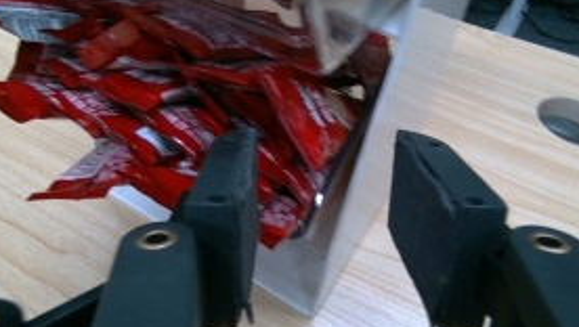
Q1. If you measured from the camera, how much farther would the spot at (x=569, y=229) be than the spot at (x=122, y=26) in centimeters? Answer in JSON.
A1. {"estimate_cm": 11.8}

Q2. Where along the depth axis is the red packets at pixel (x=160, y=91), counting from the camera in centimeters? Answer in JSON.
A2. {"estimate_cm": 14.3}

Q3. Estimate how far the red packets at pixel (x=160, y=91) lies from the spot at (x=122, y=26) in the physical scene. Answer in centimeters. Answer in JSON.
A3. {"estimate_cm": 2.4}

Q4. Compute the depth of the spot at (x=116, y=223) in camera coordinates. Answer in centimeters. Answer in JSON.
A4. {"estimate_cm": 23.4}

